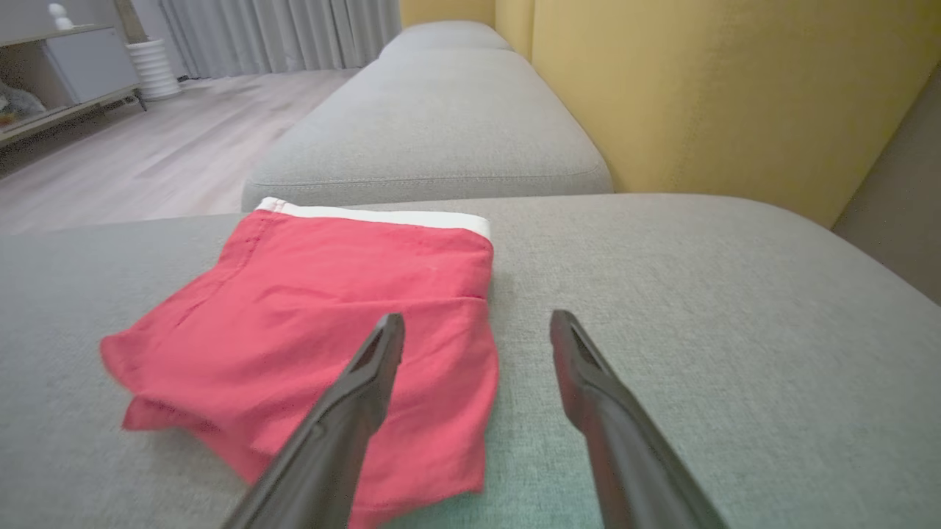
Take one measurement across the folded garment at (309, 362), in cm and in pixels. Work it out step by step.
Real span ~ 17.4 cm
Opposite edges: (101, 345), (497, 379)
Apparent span = sqrt((497 - 101)**2 + (379 - 345)**2) = 397 px
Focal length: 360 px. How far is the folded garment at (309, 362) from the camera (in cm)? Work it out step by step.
Distance = focal length * real span / apparent span = 360 * 17.4 / 397 = 15.8 cm
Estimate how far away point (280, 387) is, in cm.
14.0
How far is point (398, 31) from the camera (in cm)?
295.7
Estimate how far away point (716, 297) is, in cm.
23.1
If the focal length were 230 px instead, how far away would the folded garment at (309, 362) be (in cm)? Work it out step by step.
Distance = focal length * real span / apparent span = 230 * 17.4 / 397 = 10.1 cm
